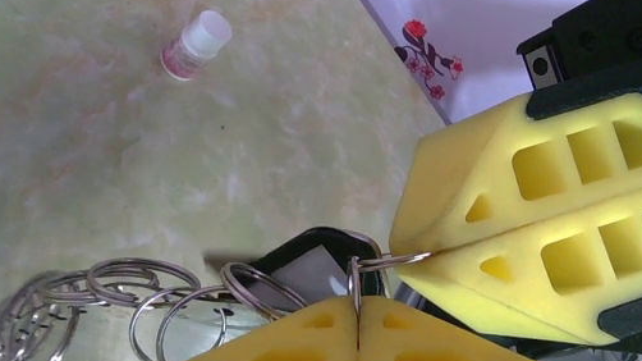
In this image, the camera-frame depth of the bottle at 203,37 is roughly 336 mm.
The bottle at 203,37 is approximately 26 mm in width.
